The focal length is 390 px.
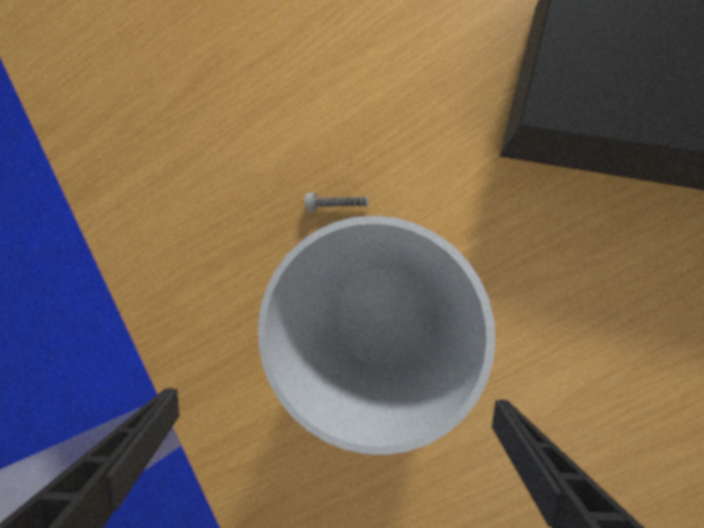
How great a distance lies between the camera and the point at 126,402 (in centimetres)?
99.6

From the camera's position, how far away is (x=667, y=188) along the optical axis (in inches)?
8.36

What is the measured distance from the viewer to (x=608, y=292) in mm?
214

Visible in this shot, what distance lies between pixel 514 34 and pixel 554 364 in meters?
0.184

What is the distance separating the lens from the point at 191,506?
953 mm

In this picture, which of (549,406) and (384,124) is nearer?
(549,406)

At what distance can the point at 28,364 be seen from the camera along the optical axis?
41.32 inches

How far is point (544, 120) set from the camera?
0.181 m

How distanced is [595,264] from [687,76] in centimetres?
9.0

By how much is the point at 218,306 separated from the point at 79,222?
0.120 meters

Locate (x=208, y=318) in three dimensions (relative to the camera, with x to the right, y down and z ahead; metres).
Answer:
(-0.093, 0.035, 0.249)

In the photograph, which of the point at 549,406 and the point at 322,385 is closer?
the point at 322,385

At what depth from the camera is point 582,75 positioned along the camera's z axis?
17.9 centimetres

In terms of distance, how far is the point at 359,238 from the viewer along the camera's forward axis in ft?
0.558

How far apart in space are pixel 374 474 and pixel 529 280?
14.2cm

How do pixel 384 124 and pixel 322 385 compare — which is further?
pixel 384 124

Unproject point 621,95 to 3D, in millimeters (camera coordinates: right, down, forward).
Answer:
(116, -73, 177)
